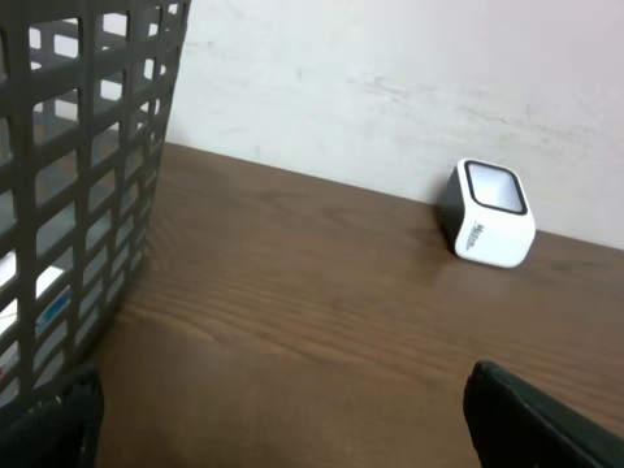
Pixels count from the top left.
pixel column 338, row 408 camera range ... 29.2 cm
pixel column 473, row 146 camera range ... 58.1 cm
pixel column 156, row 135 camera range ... 25.3 cm
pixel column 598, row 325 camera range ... 46.6 cm
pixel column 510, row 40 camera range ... 52.1 cm
